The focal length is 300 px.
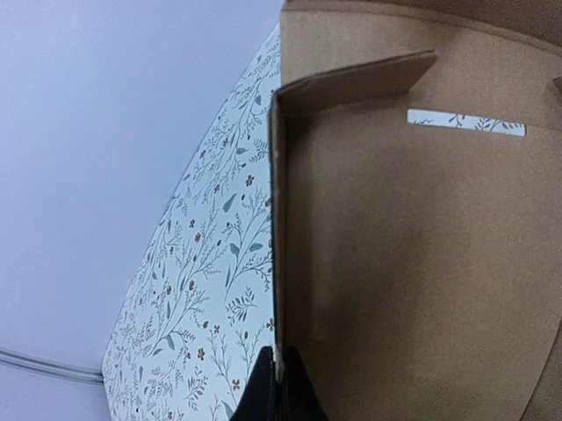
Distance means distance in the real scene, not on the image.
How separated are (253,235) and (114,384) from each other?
515 millimetres

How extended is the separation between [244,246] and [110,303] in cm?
45.0

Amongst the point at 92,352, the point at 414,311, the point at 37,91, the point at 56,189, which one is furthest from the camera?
the point at 92,352

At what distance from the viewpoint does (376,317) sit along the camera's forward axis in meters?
0.090

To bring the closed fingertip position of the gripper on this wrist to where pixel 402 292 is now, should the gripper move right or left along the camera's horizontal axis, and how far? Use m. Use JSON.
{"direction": "right", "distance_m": 0.040}

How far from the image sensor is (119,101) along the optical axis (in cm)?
46.7

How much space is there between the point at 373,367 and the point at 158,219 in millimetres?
574

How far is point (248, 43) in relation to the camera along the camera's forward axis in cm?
54.9

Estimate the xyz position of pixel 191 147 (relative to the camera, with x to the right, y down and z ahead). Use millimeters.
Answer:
(-173, -115, 573)

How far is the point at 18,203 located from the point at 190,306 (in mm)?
393

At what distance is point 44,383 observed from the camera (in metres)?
0.478

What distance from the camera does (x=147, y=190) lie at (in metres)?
0.554

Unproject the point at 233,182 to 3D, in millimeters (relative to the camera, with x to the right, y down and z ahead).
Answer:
(-65, -33, 426)

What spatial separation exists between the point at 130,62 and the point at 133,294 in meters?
0.463

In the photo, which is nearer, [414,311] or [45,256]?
[414,311]

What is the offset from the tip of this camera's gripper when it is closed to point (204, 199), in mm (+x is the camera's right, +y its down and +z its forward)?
(-120, -63, 381)

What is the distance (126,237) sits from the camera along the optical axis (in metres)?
0.562

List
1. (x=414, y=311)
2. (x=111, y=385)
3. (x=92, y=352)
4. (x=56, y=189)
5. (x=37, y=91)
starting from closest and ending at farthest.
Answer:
1. (x=414, y=311)
2. (x=37, y=91)
3. (x=56, y=189)
4. (x=111, y=385)
5. (x=92, y=352)

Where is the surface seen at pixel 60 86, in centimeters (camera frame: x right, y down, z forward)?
(-37.9, -20.7, 39.6)

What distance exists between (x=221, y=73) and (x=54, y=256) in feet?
1.651

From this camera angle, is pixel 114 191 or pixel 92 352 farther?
pixel 92 352

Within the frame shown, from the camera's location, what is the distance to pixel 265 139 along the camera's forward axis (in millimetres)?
407

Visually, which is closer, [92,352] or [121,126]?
[121,126]

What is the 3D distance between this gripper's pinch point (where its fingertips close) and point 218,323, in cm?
27.0

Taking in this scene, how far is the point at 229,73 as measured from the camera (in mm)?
555

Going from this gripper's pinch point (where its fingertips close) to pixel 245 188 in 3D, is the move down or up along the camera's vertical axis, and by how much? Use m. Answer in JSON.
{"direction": "up", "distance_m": 0.076}

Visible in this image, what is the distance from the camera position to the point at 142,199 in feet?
1.822
